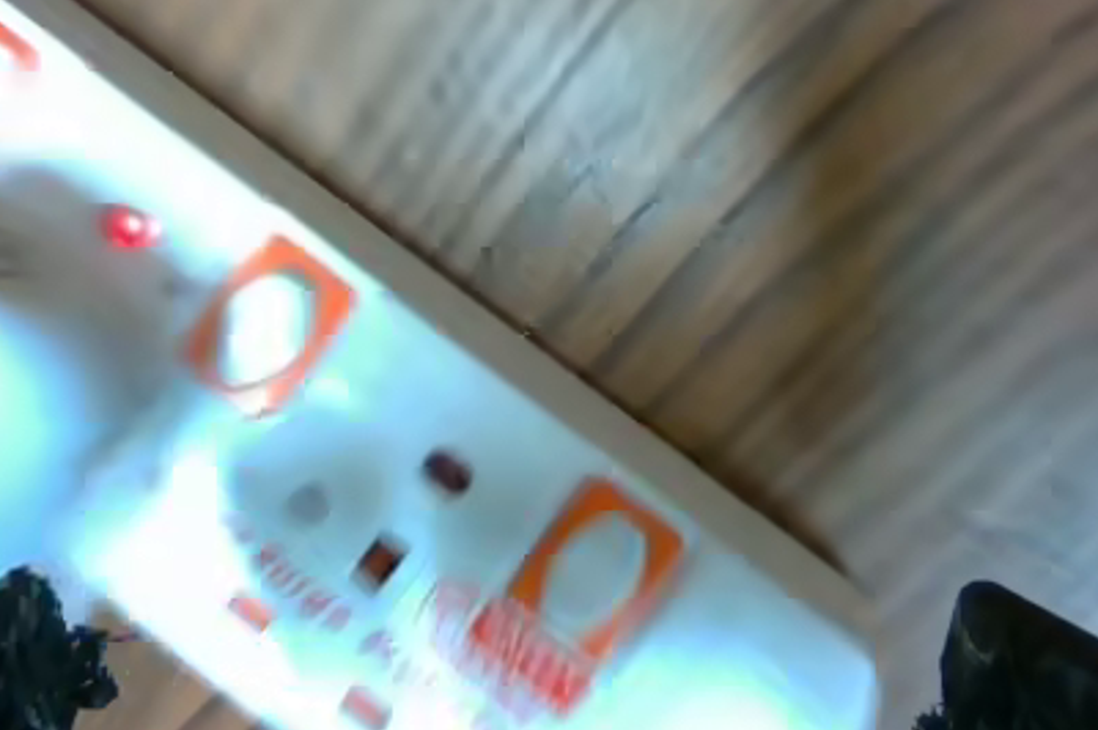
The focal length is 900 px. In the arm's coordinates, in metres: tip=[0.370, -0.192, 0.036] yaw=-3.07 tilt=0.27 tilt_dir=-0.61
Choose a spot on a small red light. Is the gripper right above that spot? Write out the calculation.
Small red light: pixel (130, 229)
Spot straight below the gripper: (554, 519)
Gap right in the picture ≈ -0.058 m
Gap up in the picture ≈ 0.035 m
Picture right, in the arm's axes = (cos(yaw), sin(yaw)) = (cos(-3.07), sin(-3.07)) = (-0.997, -0.072)
Picture up, in the arm's axes = (-sin(yaw), cos(yaw)) = (0.072, -0.997)
Move = gap right * picture right + gap up * picture up = -0.058 * (-0.997, -0.072) + 0.035 * (0.072, -0.997) = (0.060, -0.031) m
Target = tip + move = (0.370, -0.192) + (0.060, -0.031) = (0.430, -0.223) m
Length of the move = sqrt(0.060^2 + (-0.031)^2) = 0.068 m
Lined up (within 0.02 m)? 0.068 >= 0.02, so no
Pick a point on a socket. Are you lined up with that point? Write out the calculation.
Socket: pixel (333, 467)
Spot straight below the gripper: (554, 519)
Gap right in the picture ≈ -0.030 m
Gap up in the picture ≈ 0.004 m
Picture right, in the arm's axes = (cos(yaw), sin(yaw)) = (cos(-3.07), sin(-3.07)) = (-0.997, -0.072)
Picture up, in the arm's axes = (-sin(yaw), cos(yaw)) = (0.072, -0.997)
Move = gap right * picture right + gap up * picture up = -0.030 * (-0.997, -0.072) + 0.004 * (0.072, -0.997) = (0.030, -0.002) m
Target = tip + move = (0.370, -0.192) + (0.030, -0.002) = (0.400, -0.194) m
Length of the move = sqrt(0.030^2 + (-0.002)^2) = 0.030 m
Lined up (within 0.02 m)? 0.030 >= 0.02, so no
